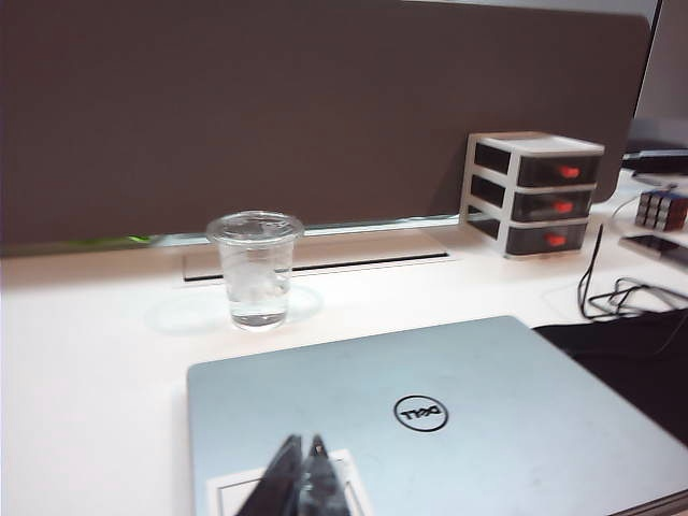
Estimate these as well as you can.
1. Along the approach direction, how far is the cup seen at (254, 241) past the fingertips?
roughly 342 mm
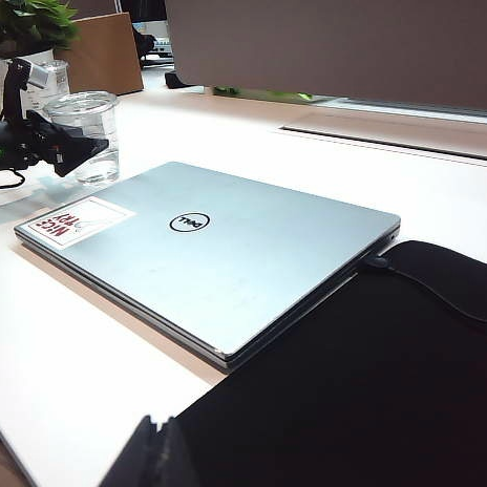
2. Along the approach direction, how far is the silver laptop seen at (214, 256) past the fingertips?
roughly 280 mm
